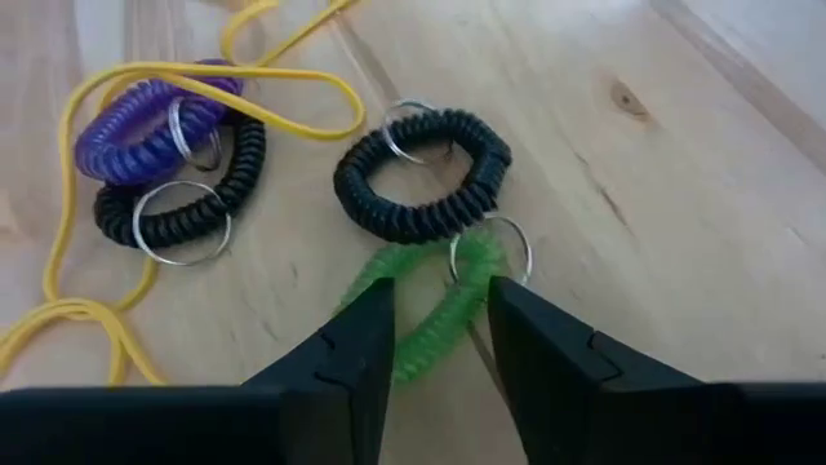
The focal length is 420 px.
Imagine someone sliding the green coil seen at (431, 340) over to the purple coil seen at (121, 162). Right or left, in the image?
left
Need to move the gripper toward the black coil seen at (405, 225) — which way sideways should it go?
left
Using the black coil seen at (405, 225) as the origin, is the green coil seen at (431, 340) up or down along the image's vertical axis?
down
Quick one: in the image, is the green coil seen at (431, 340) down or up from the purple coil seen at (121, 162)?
down
